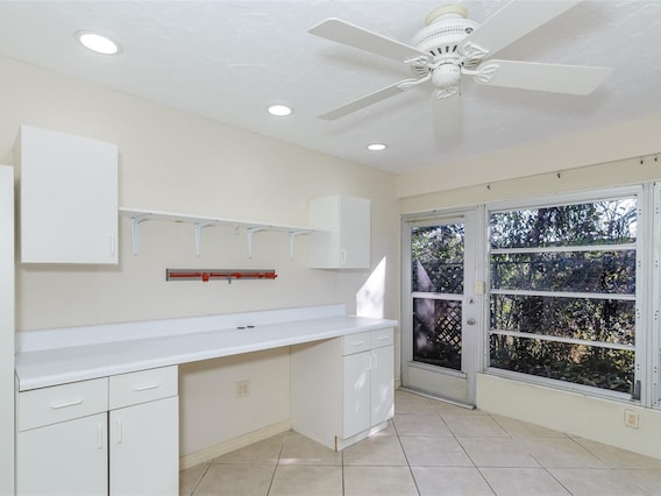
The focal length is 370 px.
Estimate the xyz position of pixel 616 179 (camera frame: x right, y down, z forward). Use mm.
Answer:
(2191, -522, 2904)

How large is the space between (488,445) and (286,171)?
8.94ft

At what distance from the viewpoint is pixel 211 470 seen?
98.6 inches

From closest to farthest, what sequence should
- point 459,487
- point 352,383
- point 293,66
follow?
1. point 293,66
2. point 459,487
3. point 352,383

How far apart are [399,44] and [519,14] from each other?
377 mm

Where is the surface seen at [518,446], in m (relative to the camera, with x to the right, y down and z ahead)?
(1.43, 1.52, 2.88)

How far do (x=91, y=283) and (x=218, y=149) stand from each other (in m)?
1.25

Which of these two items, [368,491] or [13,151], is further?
[368,491]

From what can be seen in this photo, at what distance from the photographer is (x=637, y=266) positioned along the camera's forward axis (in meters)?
2.82

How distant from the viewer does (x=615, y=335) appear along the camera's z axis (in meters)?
2.93

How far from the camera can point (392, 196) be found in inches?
171

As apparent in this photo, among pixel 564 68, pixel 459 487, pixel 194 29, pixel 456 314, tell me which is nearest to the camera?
pixel 564 68

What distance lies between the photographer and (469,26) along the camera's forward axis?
1.40 m

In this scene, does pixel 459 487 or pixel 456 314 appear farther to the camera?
pixel 456 314

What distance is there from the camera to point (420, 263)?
424cm

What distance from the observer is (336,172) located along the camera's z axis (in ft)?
12.1

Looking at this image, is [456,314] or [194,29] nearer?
[194,29]

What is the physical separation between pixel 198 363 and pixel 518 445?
2492mm

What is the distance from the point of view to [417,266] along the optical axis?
4279 millimetres

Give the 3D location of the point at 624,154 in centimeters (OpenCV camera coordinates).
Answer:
(219, -70, 283)

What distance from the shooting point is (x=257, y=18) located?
1606 millimetres

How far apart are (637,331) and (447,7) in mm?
2763

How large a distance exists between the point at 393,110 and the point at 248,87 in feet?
3.19
